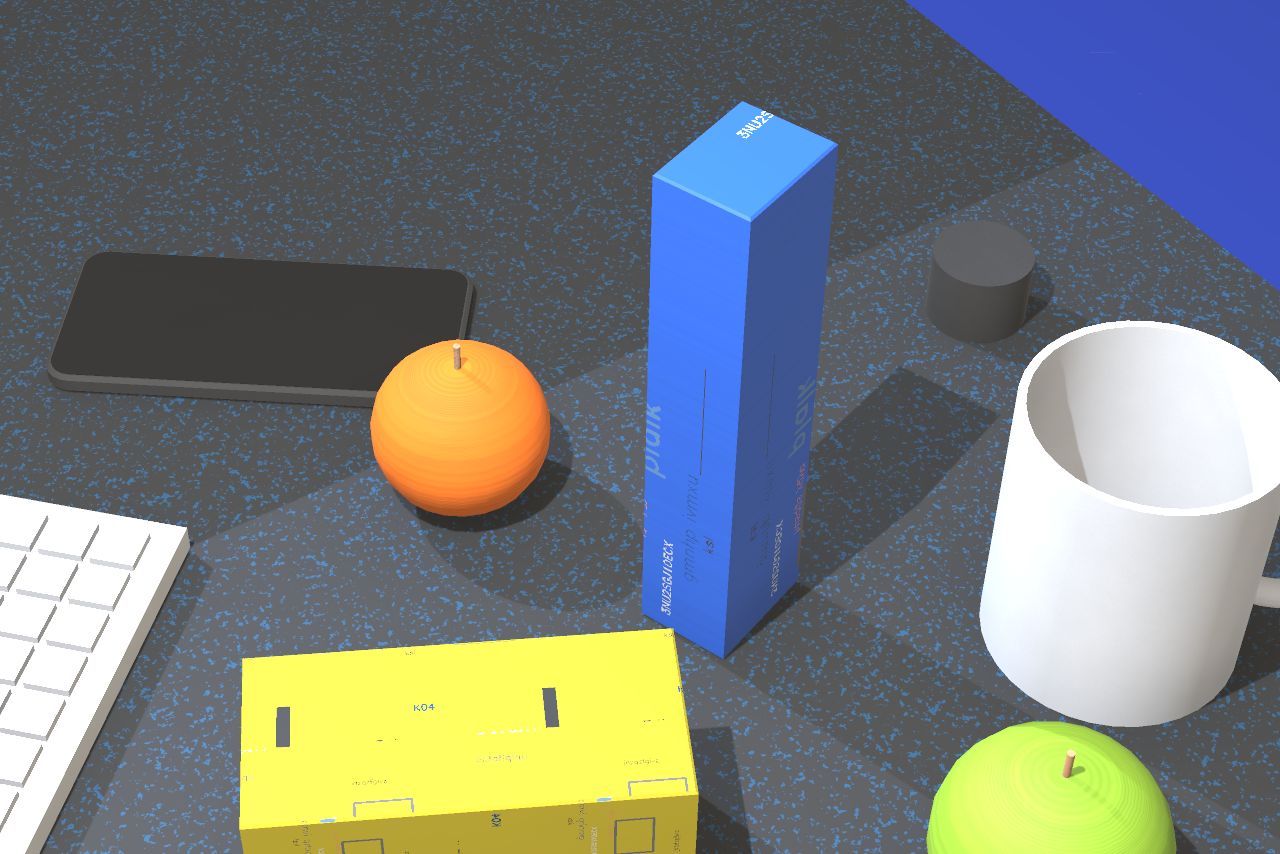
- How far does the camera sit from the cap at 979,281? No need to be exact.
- 0.91 m
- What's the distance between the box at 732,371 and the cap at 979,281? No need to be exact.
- 0.22 m
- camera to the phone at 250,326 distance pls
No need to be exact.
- 0.91 m
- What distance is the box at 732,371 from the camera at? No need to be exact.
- 0.72 m
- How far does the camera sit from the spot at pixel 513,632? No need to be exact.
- 0.81 m
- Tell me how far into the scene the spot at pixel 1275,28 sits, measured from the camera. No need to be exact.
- 2.26 m
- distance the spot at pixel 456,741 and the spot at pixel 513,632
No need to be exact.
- 0.13 m
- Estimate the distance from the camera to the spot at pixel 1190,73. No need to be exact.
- 2.20 m
